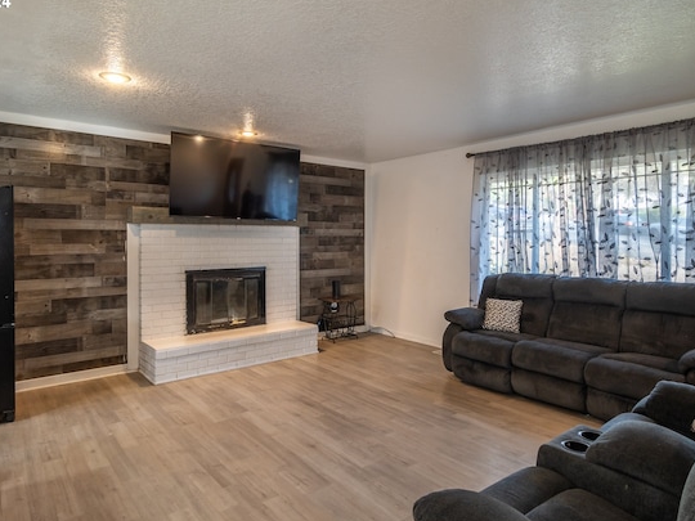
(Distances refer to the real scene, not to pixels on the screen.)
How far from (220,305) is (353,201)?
2505 mm

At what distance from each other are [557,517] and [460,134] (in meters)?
4.03

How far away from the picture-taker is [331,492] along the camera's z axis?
95.0 inches

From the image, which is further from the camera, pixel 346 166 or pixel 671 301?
pixel 346 166

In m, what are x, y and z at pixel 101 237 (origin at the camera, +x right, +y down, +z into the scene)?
(-2.50, -0.23, 4.48)

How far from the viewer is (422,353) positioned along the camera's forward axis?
5.38 metres

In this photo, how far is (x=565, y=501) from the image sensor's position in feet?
4.93

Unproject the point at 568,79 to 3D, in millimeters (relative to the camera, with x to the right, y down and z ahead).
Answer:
(1582, -1297, 3027)

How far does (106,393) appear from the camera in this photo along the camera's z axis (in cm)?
405

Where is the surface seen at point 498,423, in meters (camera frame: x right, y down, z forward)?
(1.18, 1.27, 3.27)

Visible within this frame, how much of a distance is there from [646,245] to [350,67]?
9.81ft

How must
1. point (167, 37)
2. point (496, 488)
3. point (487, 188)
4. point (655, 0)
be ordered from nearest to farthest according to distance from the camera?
point (496, 488), point (655, 0), point (167, 37), point (487, 188)

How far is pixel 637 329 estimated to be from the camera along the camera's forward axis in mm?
3547

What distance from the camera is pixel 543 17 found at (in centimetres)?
219

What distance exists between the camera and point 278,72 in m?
2.99

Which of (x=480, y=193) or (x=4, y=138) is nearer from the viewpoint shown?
(x=4, y=138)

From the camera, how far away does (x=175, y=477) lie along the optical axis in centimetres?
259

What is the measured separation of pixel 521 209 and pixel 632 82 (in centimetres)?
169

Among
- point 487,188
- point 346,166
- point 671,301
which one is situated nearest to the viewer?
point 671,301

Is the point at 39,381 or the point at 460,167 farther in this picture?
the point at 460,167

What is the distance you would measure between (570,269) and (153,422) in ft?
13.2

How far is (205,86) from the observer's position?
329cm

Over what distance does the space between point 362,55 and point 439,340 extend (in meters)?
3.95
